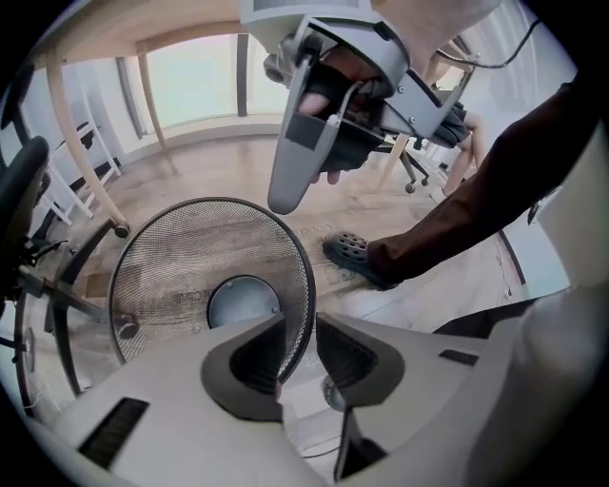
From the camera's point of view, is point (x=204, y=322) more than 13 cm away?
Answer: Yes.
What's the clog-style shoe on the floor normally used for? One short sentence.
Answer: It's worn on the foot to protect it while walking.
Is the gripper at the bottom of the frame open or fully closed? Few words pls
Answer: Partly open
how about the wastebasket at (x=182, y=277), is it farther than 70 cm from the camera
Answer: No.
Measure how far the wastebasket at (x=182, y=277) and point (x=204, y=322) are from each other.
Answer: It comes to 15.2 cm.
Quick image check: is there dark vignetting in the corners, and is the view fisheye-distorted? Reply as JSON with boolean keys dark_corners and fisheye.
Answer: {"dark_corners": true, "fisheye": true}
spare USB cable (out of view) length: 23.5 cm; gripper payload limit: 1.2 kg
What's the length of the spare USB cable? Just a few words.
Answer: 23.5 cm
